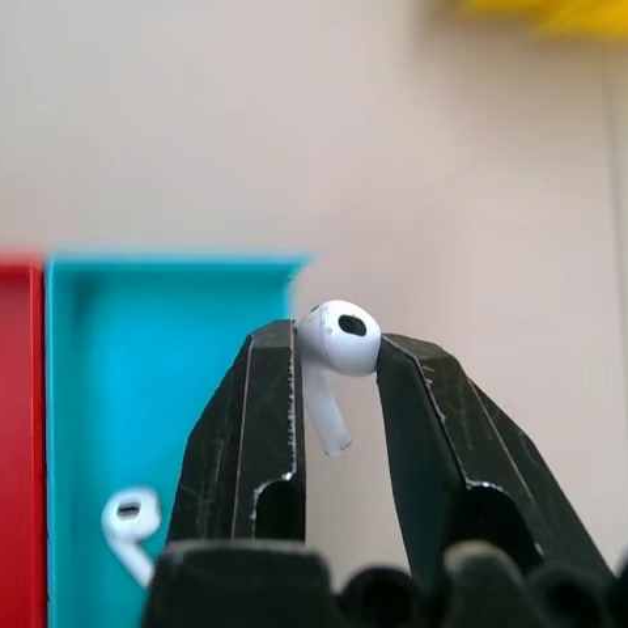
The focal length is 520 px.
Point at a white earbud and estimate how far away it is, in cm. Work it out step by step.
Pixel: (132, 510)
Endpoints: (131, 488), (131, 573)
Size in pixels = 573 - 488 = 85 px
Physical size ≈ 2.4 cm
Depth = focal length · physical size / size in pixels = 520 · 2.4 / 85 = 14.7 cm
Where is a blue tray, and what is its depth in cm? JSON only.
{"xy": [147, 334], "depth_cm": 16.1}
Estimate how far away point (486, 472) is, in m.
0.06
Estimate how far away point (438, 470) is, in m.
0.07
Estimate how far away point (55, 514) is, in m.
0.14
